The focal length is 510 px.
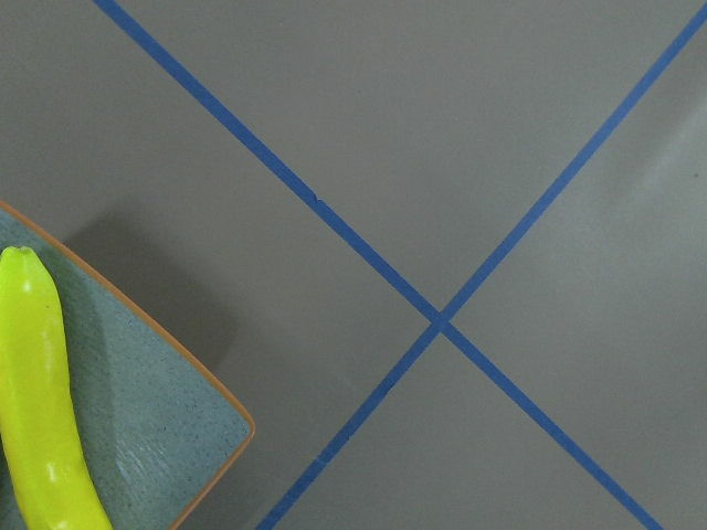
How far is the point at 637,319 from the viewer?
1.431 feet

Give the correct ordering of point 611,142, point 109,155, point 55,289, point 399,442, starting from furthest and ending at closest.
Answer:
point 611,142
point 399,442
point 109,155
point 55,289

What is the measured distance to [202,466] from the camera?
1.003 feet

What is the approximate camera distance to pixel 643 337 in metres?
0.438

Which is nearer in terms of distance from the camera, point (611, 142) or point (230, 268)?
point (230, 268)

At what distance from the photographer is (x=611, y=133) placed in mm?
424

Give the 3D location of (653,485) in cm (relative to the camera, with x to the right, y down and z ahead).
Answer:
(26.2, 19.1, 44.6)

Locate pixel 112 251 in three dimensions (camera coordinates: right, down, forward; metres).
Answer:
(-0.163, -0.011, 0.346)

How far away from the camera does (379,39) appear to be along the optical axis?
0.380 m

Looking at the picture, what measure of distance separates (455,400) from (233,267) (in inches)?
7.86

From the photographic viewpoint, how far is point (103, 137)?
1.125 ft

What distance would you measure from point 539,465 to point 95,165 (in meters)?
0.407

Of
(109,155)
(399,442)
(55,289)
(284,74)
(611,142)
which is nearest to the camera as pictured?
(55,289)

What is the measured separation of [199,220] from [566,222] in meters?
0.288

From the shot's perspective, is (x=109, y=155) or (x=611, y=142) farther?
(x=611, y=142)

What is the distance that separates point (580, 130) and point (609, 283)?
129 millimetres

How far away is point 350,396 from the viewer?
38.5 centimetres

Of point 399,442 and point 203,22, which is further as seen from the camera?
point 399,442

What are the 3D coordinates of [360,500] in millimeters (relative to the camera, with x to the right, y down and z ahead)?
(6, 178, 389)

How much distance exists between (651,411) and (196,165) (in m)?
0.425

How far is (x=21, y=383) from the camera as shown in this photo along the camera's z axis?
27.0cm

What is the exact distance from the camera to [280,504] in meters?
0.376

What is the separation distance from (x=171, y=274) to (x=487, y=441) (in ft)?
0.902
